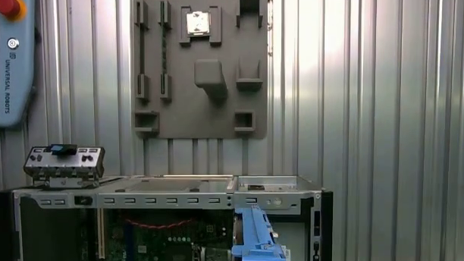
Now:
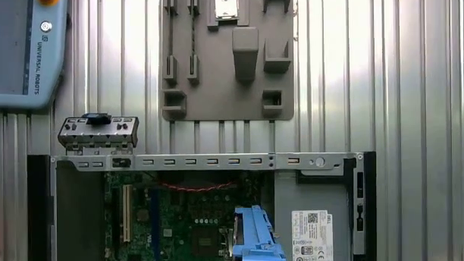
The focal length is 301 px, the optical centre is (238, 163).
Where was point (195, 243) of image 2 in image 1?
[169, 260]
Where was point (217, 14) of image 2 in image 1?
[188, 30]
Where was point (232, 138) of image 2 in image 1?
[205, 155]
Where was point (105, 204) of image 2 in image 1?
[81, 222]
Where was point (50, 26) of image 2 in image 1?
[17, 43]
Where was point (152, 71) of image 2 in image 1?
[124, 85]
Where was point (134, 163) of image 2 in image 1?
[96, 201]
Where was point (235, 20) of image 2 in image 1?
[207, 37]
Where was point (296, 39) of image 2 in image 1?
[271, 53]
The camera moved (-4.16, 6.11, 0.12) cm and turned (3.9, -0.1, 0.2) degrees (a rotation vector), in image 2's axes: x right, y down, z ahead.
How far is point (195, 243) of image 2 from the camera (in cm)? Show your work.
Match in image 1: (169, 260)
Lens distortion: small
Without the rotation = (169, 260) rotated by (-3.9, 0.1, -0.2) degrees = (168, 283)
Parallax in y = 283 - 243 = 40 px
Pixels from centre = 283 - 163 = 120 px
Depth = (focal length * move down - pixels from centre * move ahead) / parallax = (301 * 6.11 - 120 * 0.12) / 40 = (1839.11 - 14.4) / 40 = 1824.71 / 40 = 45.6 cm
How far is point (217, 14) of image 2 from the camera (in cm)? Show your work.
Match in image 1: (188, 30)
Lens distortion: small
Without the rotation = (188, 30) rotated by (-3.9, 0.1, -0.2) degrees = (189, 54)
Parallax in y = 54 - 14 = 40 px
Pixels from centre = 54 - 163 = -109 px
Depth = (focal length * move down - pixels from centre * move ahead) / parallax = (301 * 6.11 - (-109) * 0.12) / 40 = (1839.11 - (-13.08)) / 40 = 1852.19 / 40 = 46.3 cm
